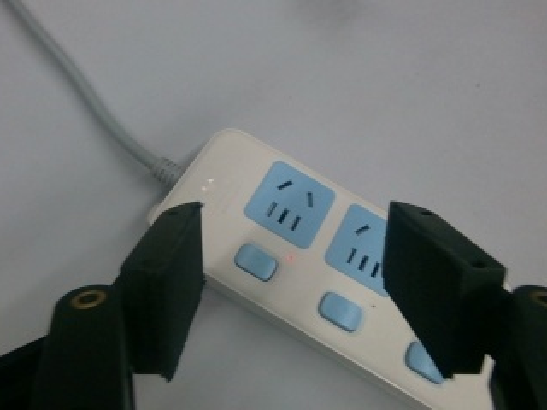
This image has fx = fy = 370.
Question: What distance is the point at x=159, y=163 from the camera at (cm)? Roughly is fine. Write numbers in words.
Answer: eighteen centimetres

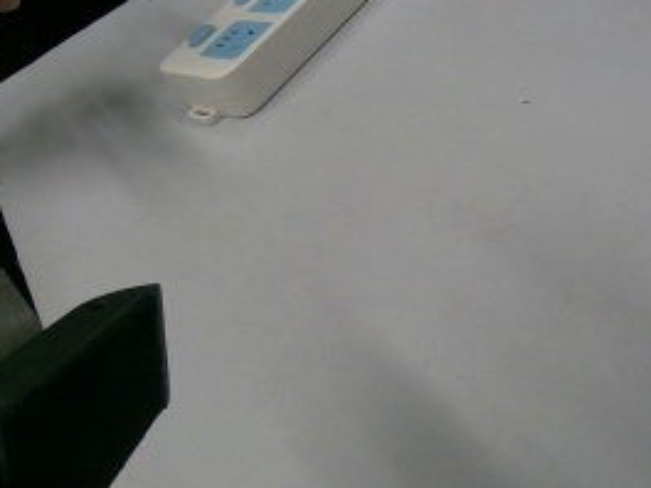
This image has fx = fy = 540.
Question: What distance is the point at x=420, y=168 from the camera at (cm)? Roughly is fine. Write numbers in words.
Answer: twenty-two centimetres

